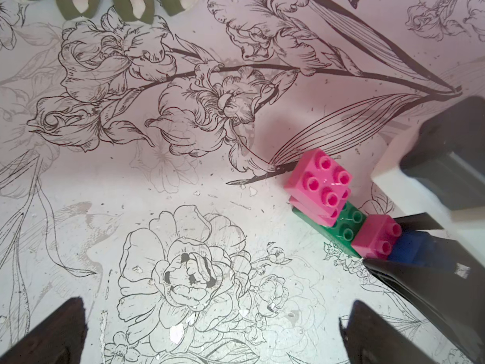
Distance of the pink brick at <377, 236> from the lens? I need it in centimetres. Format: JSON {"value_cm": 19.8}
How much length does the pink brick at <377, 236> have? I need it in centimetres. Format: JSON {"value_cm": 3.5}
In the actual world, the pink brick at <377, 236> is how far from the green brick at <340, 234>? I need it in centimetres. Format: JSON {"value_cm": 2.6}
